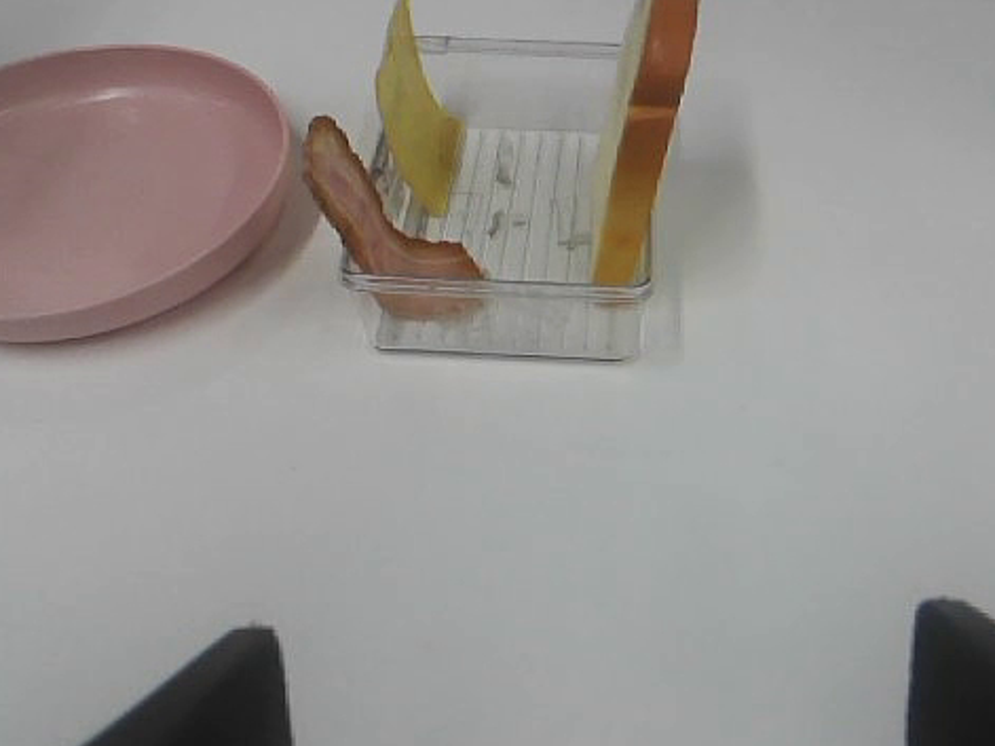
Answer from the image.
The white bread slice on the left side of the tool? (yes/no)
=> no
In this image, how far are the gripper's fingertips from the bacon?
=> Something like 35.3 cm.
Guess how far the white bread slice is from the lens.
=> 40.8 cm, roughly.
